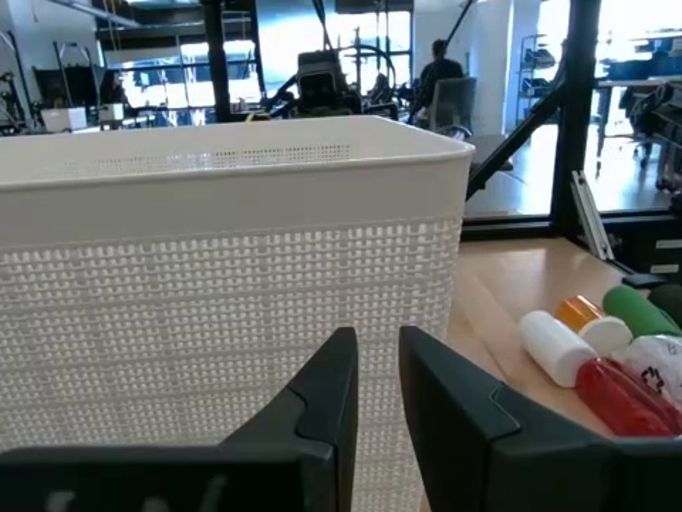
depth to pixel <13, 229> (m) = 0.15
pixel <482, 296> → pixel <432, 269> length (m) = 0.40
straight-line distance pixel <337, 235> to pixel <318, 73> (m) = 0.45
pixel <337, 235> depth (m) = 0.17
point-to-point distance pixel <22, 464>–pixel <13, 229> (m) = 0.15
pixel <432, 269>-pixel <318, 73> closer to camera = pixel <432, 269>
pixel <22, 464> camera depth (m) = 0.03
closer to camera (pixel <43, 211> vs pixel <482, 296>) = pixel <43, 211>
